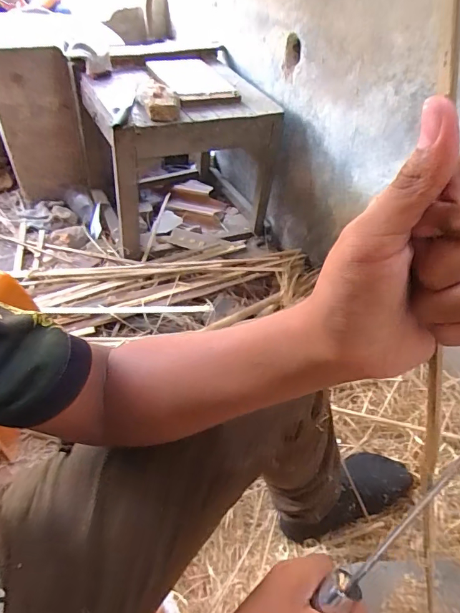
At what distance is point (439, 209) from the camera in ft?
0.558

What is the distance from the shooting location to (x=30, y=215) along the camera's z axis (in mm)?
1228

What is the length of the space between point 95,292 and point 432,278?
0.981 metres

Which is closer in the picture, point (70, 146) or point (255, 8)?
point (255, 8)

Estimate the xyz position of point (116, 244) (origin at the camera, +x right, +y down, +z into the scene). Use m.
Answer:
(-0.323, -0.177, 1.181)

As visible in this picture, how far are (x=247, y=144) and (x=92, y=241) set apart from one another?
51.0cm

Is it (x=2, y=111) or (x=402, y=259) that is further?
(x=2, y=111)

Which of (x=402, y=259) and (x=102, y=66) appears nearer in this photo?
(x=402, y=259)

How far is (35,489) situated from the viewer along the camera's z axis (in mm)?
383

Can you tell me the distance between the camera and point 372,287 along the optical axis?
18.8 centimetres

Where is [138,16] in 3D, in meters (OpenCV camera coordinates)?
(-0.308, -0.984, 1.378)

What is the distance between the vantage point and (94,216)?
1233 millimetres

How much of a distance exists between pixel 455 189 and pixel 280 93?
998 millimetres

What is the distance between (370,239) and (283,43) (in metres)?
0.985

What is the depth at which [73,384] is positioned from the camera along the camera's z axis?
12.98 inches

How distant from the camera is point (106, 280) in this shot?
1077mm

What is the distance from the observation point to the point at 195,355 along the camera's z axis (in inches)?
11.72

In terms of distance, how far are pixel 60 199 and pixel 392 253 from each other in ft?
4.179

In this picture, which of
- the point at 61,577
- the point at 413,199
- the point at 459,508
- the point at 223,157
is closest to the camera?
the point at 413,199

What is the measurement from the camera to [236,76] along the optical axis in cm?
109.5

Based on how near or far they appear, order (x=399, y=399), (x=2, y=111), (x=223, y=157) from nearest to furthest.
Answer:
(x=399, y=399) → (x=2, y=111) → (x=223, y=157)

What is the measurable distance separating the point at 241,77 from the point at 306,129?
24.6 centimetres

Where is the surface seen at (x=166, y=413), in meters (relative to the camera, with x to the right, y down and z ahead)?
(-0.047, 0.079, 0.313)
